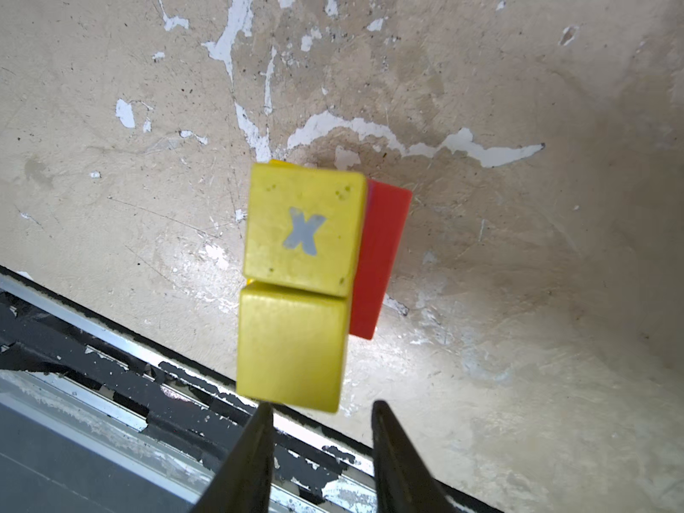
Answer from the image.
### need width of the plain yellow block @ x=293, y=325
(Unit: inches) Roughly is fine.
1 inch.

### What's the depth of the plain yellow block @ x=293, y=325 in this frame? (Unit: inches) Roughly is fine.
3 inches.

